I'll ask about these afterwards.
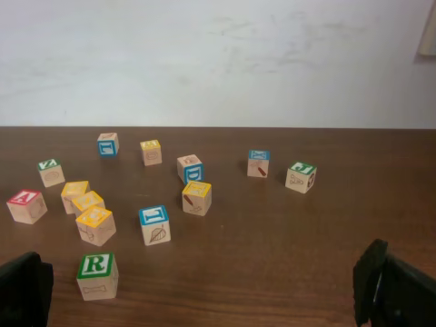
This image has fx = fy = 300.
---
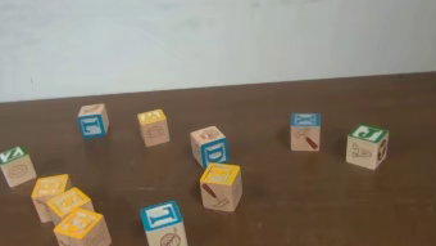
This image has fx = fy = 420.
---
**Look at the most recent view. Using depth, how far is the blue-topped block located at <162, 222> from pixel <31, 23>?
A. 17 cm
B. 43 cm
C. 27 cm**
B

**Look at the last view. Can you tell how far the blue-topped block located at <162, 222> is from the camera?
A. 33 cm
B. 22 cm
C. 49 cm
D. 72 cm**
A

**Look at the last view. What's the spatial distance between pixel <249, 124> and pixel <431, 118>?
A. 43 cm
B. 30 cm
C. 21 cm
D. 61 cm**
C

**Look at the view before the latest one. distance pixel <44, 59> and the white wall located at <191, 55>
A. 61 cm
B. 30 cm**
B

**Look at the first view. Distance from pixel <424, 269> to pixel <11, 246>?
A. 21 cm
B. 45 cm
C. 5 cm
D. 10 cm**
B

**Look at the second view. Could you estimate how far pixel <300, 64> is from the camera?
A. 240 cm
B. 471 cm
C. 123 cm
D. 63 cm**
D

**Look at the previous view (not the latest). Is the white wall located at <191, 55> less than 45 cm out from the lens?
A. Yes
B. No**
B

